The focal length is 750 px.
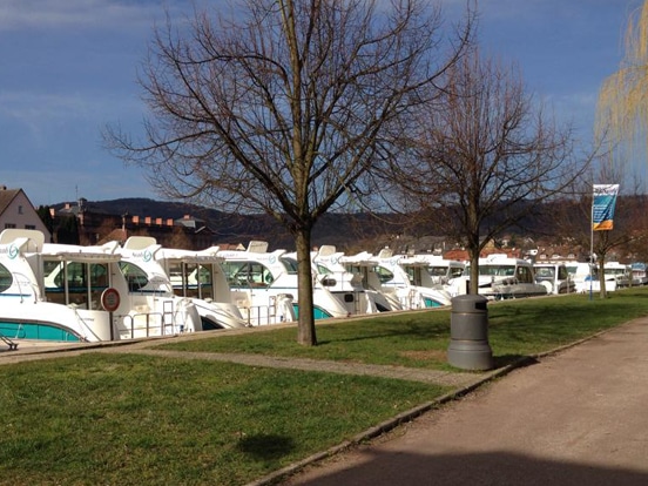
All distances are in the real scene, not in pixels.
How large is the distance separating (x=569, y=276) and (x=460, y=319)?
4683cm

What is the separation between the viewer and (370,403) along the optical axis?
894 centimetres

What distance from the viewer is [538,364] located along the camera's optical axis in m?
12.9

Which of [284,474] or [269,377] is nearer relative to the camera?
[284,474]

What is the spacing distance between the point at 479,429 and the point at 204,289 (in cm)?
1696

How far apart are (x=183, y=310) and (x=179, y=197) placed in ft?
21.4

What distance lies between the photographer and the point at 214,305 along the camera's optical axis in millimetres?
21109

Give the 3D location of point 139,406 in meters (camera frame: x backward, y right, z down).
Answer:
(-8.26, -2.04, 1.80)

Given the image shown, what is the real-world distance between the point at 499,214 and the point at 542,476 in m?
16.6

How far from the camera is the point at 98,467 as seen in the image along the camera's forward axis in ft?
20.3

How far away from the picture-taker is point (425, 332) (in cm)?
1733

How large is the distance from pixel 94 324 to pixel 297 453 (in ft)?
36.8

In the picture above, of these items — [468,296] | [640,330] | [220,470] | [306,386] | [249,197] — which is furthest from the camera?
[640,330]

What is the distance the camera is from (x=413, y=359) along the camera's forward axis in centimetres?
1256

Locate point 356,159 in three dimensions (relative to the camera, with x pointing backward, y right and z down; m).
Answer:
(-13.06, 0.56, -1.46)

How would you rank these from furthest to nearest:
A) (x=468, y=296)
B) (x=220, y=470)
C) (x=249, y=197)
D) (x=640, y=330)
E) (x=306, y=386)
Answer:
1. (x=640, y=330)
2. (x=249, y=197)
3. (x=468, y=296)
4. (x=306, y=386)
5. (x=220, y=470)

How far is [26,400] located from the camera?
8.30 meters

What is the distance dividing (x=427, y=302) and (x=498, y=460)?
27806 mm

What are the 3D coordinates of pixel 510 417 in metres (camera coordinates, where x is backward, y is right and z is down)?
(-8.68, 2.15, 2.02)

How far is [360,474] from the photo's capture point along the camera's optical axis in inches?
252

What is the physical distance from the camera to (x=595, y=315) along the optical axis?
80.5 ft

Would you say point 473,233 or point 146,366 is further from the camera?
point 473,233

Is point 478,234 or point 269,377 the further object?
point 478,234
